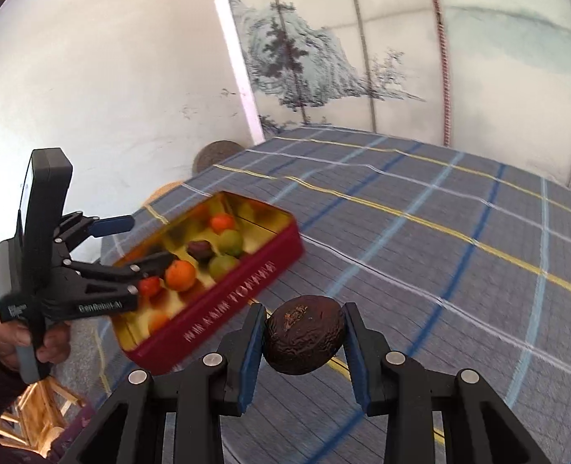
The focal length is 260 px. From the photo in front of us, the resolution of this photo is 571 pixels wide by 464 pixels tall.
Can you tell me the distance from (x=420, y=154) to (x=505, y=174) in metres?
0.194

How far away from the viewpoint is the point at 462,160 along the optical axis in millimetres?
428

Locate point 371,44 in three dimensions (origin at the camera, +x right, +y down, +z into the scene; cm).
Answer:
(36.3, -85.2, 87.9)

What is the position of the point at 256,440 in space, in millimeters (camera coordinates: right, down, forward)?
(-25, 155, 145)

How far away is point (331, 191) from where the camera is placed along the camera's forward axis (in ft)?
1.364

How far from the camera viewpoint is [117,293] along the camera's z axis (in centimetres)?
15.3

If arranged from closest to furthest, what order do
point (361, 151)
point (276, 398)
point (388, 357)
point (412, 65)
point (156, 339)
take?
point (388, 357) < point (276, 398) < point (156, 339) < point (361, 151) < point (412, 65)

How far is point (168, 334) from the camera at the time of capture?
201mm

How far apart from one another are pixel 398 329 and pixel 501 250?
0.178 m

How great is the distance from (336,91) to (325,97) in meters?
0.094

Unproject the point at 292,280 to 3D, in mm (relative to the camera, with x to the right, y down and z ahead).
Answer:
(7, 53, 277)

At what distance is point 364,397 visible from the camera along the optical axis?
6.1 cm

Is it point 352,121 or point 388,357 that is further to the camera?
point 352,121

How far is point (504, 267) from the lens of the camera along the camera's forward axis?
0.209 m

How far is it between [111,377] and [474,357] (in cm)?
38.0

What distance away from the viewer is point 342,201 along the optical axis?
0.385m

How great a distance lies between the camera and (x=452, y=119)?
683mm

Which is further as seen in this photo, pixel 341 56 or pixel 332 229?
pixel 341 56

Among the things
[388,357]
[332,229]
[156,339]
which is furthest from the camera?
[332,229]

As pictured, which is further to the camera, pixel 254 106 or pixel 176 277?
pixel 254 106

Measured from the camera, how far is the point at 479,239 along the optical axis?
0.253 m

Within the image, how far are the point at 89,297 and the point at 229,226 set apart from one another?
0.237 metres

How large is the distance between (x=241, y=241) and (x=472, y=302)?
0.272 metres
